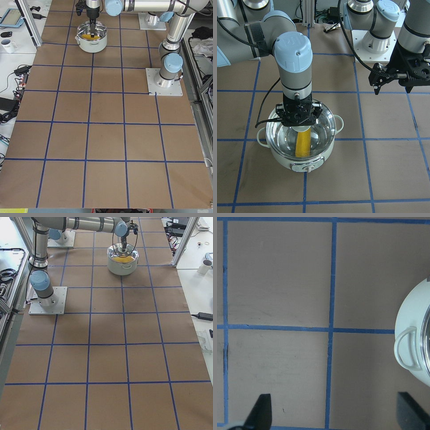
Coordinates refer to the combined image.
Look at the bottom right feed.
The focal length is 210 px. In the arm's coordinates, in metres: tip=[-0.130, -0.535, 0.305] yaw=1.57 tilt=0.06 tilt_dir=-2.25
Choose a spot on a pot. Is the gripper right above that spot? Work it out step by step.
Pot: pixel (413, 319)
Where the gripper would land: (327, 340)
Error right in the picture ~ 0.145 m
Error up in the picture ~ 0.052 m
Picture right, in the arm's axes = (cos(yaw), sin(yaw)) = (cos(1.57), sin(1.57)) = (0.001, 1.000)
Picture up, in the arm's axes = (-sin(yaw), cos(yaw)) = (-1.000, 0.001)
Move = error right * picture right + error up * picture up = 0.145 * (0.001, 1.000) + 0.052 * (-1.000, 0.001) = (-0.052, 0.145) m
New position = tip + move = (-0.130, -0.535) + (-0.052, 0.145) = (-0.182, -0.390) m
Length of the move = sqrt((-0.052)**2 + 0.145**2) = 0.154 m
Lined up (within 0.02 m)? 0.154 >= 0.02, so no
